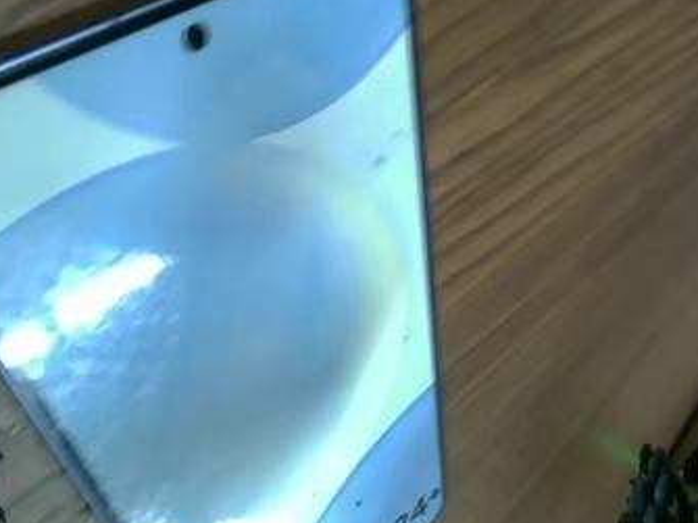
Estimate the distance from the camera to the spot at pixel (x=407, y=126). Report lengths in mm. Digits only.
124

Estimate the distance from the camera to the spot at pixel (x=226, y=13). Report lengths in mm. Digits only.
89

Estimate the distance from the camera to the spot at pixel (x=134, y=409). Report lengths in mm. Digits only.
106

Estimate the distance from the camera to the spot at pixel (x=219, y=388). Report lengths in mm. Digits only.
117

Estimate the distance from the camera to the spot at pixel (x=296, y=265). Report lengths in mm. Digits only.
118

Estimate the distance from the camera to the spot at pixel (x=399, y=369). Report lengths in mm. Digits only.
157

